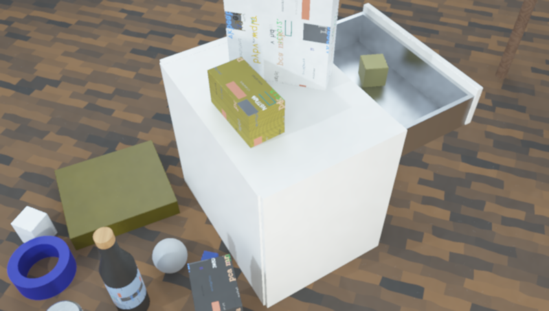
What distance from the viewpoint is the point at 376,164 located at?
831 millimetres

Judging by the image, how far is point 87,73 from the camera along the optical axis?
144.2 centimetres

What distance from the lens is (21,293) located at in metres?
0.98

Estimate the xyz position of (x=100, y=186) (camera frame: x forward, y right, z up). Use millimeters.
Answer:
(1110, -374, -67)

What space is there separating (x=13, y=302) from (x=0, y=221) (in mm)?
206

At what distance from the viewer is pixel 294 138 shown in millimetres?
802

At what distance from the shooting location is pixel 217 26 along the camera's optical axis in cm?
159.2

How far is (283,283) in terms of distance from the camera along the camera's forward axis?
0.94 m

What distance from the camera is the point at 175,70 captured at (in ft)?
3.01

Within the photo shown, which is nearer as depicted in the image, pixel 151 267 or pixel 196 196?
pixel 151 267

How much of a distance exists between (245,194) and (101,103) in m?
0.73

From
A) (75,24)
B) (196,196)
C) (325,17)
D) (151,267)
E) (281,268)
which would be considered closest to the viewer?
(325,17)

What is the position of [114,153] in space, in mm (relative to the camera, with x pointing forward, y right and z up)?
(1176, -364, 5)

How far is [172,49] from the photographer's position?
4.966 feet

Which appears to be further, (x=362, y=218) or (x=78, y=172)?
(x=78, y=172)

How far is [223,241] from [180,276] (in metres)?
0.11

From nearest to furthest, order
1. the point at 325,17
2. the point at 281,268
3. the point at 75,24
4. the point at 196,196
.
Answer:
the point at 325,17 < the point at 281,268 < the point at 196,196 < the point at 75,24

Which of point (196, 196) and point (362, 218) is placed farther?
point (196, 196)

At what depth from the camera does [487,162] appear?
3.959 ft

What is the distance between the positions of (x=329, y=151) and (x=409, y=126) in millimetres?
169

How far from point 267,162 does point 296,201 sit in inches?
2.89

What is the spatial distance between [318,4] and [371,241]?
489 millimetres

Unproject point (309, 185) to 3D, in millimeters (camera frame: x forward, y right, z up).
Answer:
(765, 52, -45)
